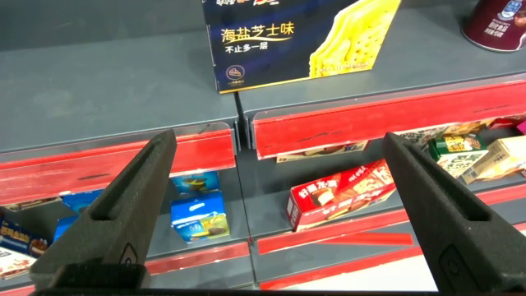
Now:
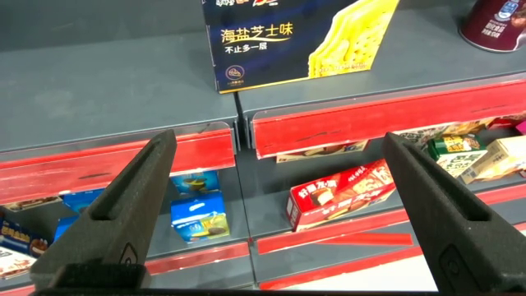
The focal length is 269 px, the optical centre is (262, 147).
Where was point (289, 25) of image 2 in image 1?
[290, 24]
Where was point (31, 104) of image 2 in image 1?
[30, 104]
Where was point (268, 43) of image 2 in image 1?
[269, 43]
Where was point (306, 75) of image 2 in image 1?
[307, 75]
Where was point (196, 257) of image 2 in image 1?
[195, 257]
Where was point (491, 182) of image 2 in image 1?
[492, 182]
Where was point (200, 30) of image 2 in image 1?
[200, 30]
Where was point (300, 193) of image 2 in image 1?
[300, 193]
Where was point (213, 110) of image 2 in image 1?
[213, 110]
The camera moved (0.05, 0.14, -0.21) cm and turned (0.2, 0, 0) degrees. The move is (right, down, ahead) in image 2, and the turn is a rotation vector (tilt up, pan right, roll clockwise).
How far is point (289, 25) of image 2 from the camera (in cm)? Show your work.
Same point in image 1: (290, 24)
Lens distortion: small
Corrected for the turn = (290, 24) rotated by (-0.2, 0, 0) degrees = (290, 25)
Shift in x = 290 − 289 = 1 px, too small to triangulate
Estimated depth ≈ 21.8 cm
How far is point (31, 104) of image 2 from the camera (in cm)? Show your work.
Same point in image 1: (30, 104)
Lens distortion: small
Corrected for the turn = (30, 104) rotated by (-0.2, 0, 0) degrees = (30, 105)
Shift in x = 30 − 31 = -1 px, too small to triangulate
Estimated depth ≈ 25.3 cm
